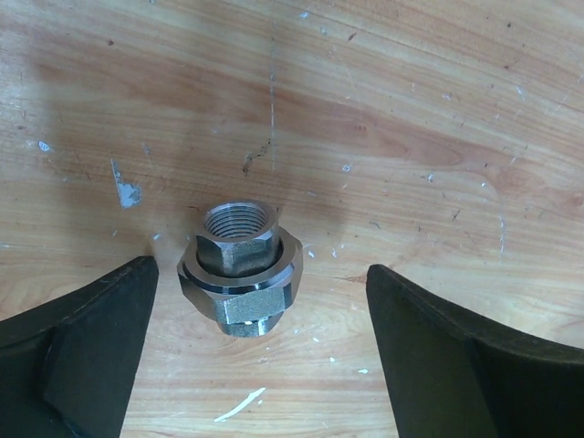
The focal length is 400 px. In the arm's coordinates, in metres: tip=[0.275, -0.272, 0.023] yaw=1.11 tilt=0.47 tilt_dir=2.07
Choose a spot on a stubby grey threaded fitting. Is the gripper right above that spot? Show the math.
Stubby grey threaded fitting: pixel (240, 269)
Spot straight below the gripper: (259, 271)
Gap right in the picture: about -0.011 m
Gap up in the picture: about 0.015 m
Picture right, in the arm's axes = (cos(yaw), sin(yaw)) = (cos(1.11), sin(1.11)) = (0.445, 0.896)
Picture up, in the arm's axes = (-sin(yaw), cos(yaw)) = (-0.896, 0.445)
Move = gap right * picture right + gap up * picture up = -0.011 * (0.445, 0.896) + 0.015 * (-0.896, 0.445) = (-0.018, -0.003) m
Goal = tip + move = (0.275, -0.272) + (-0.018, -0.003) = (0.257, -0.275) m
Distance to move = sqrt((-0.018)^2 + (-0.003)^2) = 0.018 m
Lined up (within 0.02 m)? 0.018 < 0.02, so yes
